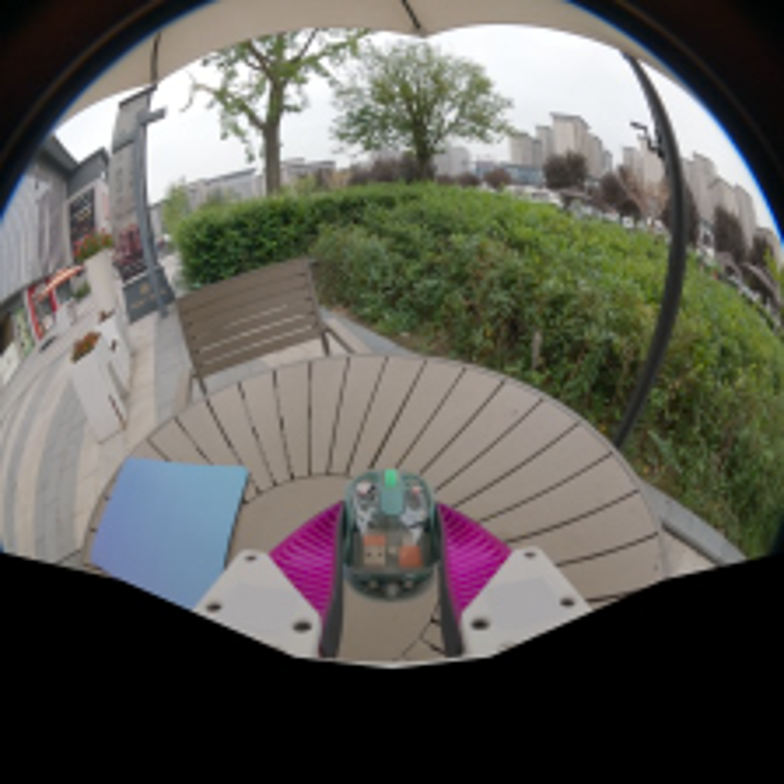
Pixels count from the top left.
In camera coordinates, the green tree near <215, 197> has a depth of 366 cm.
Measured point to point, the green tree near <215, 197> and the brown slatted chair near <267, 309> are 475 cm apart.
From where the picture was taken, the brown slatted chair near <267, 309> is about 94 cm away.
